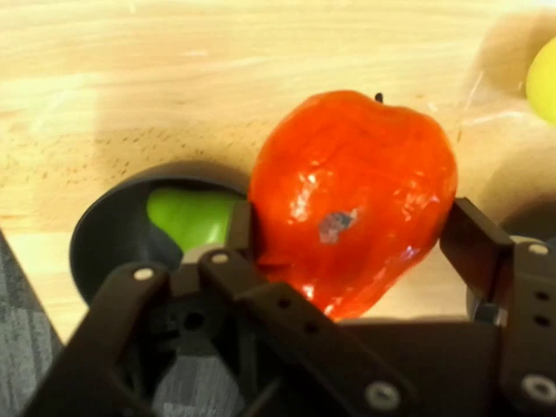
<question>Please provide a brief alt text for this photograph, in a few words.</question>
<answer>Robotic gripper holding a shiny artificial-looking fruit</answer>
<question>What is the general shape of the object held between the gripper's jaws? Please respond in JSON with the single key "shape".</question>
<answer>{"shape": "rounded"}</answer>
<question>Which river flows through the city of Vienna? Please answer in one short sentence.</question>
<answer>The Danube flows through Vienna.</answer>
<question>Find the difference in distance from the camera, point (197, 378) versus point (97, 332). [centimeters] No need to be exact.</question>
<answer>152 centimetres</answer>
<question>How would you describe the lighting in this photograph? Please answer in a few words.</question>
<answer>Bright, with glossy reflections</answer>
